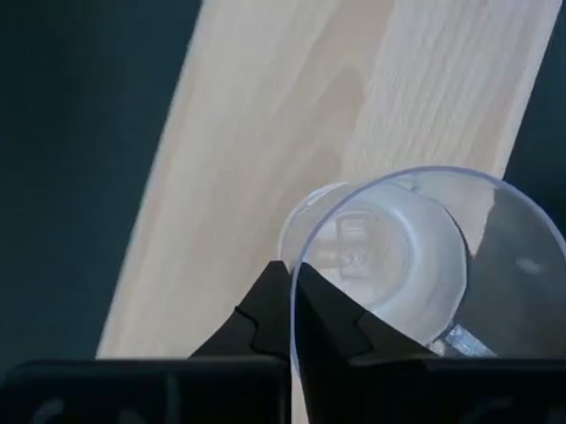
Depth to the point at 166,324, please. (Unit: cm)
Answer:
Maybe 22 cm.
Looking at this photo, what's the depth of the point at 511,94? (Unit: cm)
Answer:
That's 23 cm.
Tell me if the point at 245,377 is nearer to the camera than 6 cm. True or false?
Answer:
True.
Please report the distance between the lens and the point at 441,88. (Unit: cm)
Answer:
I'd estimate 23 cm.
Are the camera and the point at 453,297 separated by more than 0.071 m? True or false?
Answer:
True.
